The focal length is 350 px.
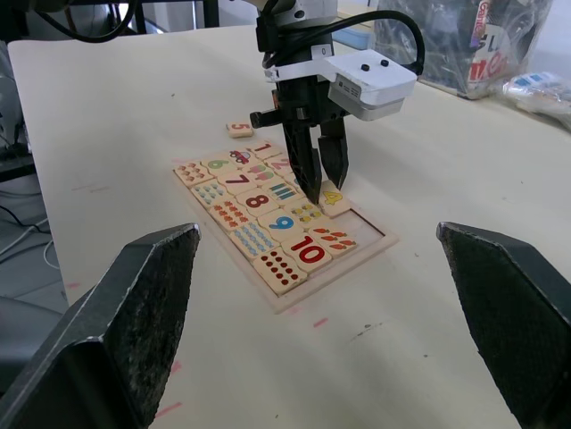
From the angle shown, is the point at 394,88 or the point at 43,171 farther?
the point at 43,171

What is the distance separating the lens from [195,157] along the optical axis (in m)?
0.374

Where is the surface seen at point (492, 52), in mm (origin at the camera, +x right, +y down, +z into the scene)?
(303, -236, 507)

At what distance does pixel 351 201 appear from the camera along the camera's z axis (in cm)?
32.9

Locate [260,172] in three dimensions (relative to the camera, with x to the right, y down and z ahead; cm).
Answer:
(-2.5, -4.1, 35.4)

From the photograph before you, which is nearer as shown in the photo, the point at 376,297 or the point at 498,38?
the point at 376,297

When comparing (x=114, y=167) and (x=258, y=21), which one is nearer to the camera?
(x=258, y=21)

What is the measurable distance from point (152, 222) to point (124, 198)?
0.046 metres

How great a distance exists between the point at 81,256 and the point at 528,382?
279 millimetres

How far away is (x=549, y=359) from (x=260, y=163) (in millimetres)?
325

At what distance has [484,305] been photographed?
0.079 metres

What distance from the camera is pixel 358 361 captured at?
0.690 ft

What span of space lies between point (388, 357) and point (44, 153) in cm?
38.8

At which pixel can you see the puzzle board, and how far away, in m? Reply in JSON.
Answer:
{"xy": [284, 299], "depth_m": 0.241}

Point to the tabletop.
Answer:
[107, 125]

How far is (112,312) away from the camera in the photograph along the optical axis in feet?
0.192

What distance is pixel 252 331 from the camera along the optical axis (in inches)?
8.74

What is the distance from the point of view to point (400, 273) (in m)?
0.266

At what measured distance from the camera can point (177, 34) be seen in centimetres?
74.8
